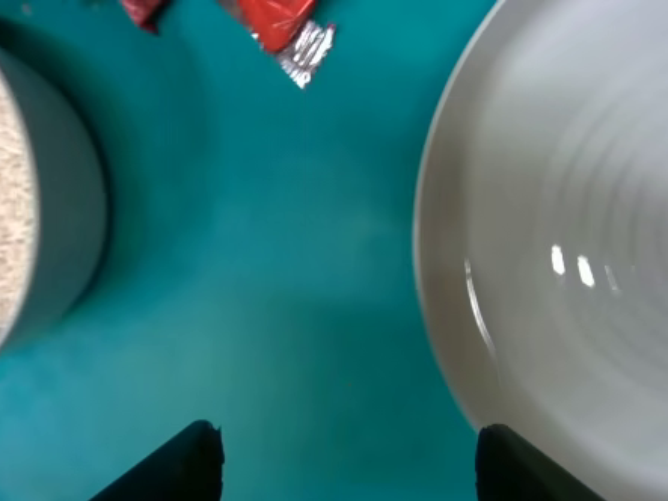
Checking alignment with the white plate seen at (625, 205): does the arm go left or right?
right

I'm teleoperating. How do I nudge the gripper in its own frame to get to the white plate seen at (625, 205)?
Right 8.2 centimetres, up 2.8 centimetres, forward 6.8 centimetres.

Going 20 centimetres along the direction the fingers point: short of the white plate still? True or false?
False.

